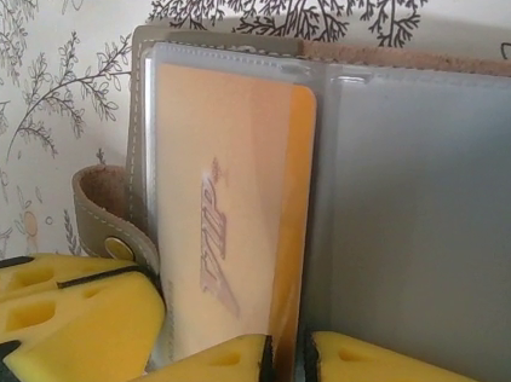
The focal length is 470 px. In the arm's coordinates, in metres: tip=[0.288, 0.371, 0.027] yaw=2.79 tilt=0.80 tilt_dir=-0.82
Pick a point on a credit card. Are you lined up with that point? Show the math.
Credit card: at (231, 200)
Where the gripper would land, going straight down: (295, 351)
Offset right in the picture ≈ -0.017 m
Offset up in the picture ≈ 0.029 m
Picture right, in the arm's axes = (cos(yaw), sin(yaw)) = (cos(2.79), sin(2.79)) = (-0.939, 0.344)
Picture up, in the arm's axes = (-sin(yaw), cos(yaw)) = (-0.344, -0.939)
Move = offset right × picture right + offset up × picture up = -0.017 × (-0.939, 0.344) + 0.029 × (-0.344, -0.939) = (0.006, -0.033) m
New position = tip + move = (0.288, 0.371) + (0.006, -0.033) = (0.294, 0.338) m
Length of the move = √(0.006² + (-0.033)²) = 0.034 m
Lined up (within 0.02 m)? 0.034 ≥ 0.02, so no
